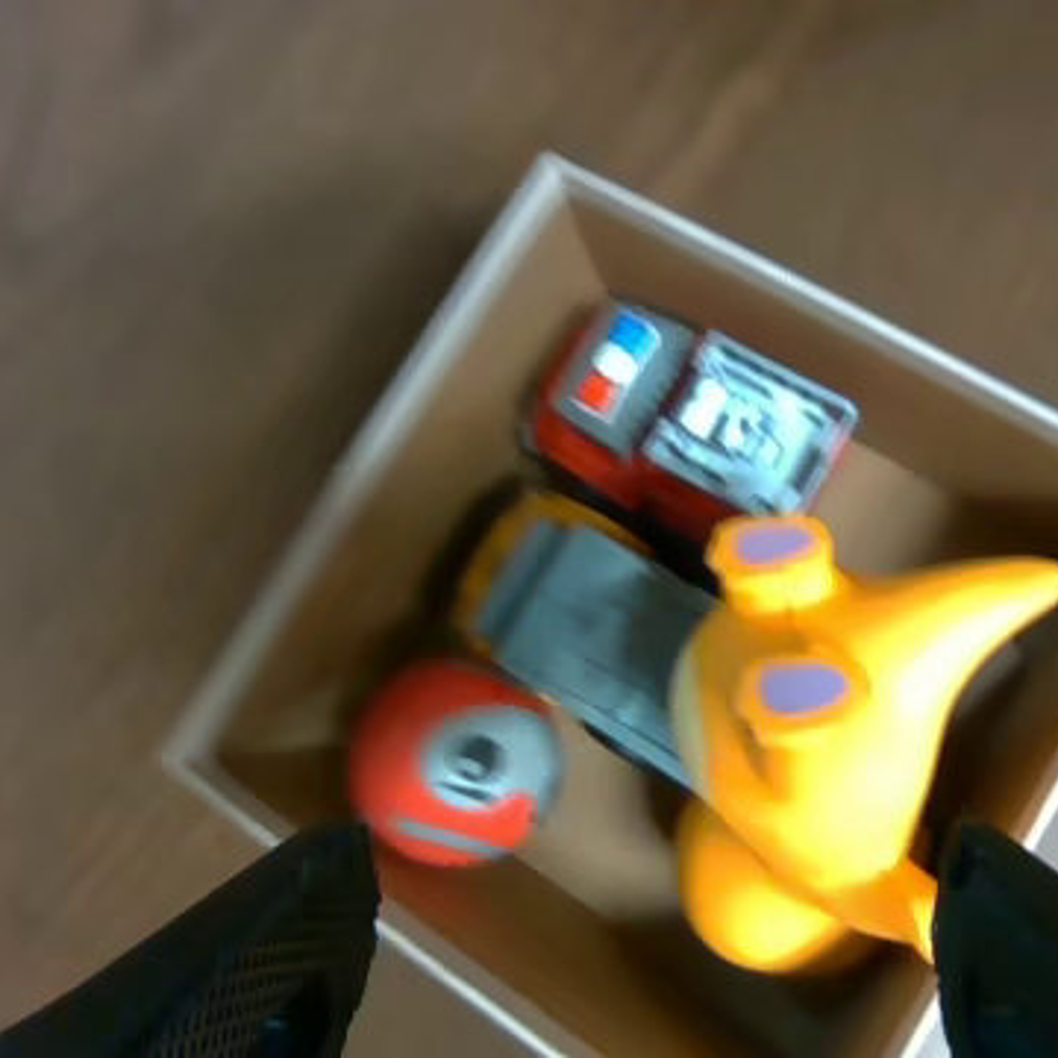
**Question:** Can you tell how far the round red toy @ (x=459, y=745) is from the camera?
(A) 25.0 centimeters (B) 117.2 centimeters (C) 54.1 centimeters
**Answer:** A

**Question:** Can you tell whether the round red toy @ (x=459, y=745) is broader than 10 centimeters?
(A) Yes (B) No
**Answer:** B

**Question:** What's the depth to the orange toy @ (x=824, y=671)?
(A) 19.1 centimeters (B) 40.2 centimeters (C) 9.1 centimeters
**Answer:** A

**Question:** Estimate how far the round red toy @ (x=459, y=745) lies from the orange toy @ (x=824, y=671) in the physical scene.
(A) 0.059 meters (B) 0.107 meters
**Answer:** B

